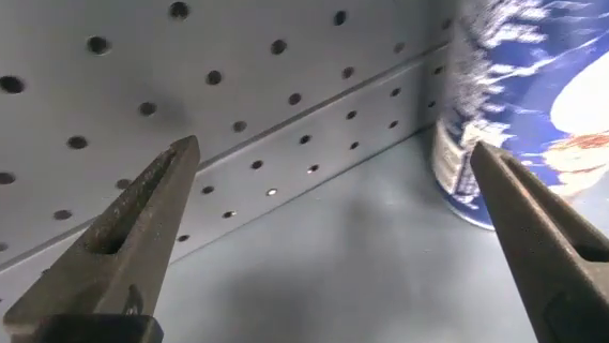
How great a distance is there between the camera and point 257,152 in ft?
0.51

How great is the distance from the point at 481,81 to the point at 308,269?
112 millimetres

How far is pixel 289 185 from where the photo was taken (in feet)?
0.60

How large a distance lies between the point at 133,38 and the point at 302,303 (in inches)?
5.08

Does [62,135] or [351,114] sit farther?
[351,114]

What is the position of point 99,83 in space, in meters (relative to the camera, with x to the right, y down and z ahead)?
(-0.061, -0.026, 0.104)

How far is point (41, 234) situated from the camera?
0.13m

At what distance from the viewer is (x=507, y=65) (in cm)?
10.8

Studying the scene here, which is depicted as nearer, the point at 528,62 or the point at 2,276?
the point at 528,62

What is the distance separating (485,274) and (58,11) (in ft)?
0.59

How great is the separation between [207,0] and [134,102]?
40 millimetres

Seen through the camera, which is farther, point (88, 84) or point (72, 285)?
point (88, 84)

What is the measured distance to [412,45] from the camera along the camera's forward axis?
0.499 ft

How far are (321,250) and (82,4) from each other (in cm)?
13.7

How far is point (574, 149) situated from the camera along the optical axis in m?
0.12

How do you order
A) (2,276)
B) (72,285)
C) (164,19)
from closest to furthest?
(72,285) → (164,19) → (2,276)

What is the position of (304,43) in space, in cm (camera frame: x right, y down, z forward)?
(0.0, -4.6, 12.7)

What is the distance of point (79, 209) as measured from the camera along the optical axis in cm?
13.4

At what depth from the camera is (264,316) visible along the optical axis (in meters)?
0.17

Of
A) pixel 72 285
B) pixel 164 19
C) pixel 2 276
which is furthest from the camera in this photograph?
pixel 2 276

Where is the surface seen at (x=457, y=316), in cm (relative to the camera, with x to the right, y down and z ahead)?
(6.5, 6.2, 14.8)

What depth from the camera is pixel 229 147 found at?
0.478 feet
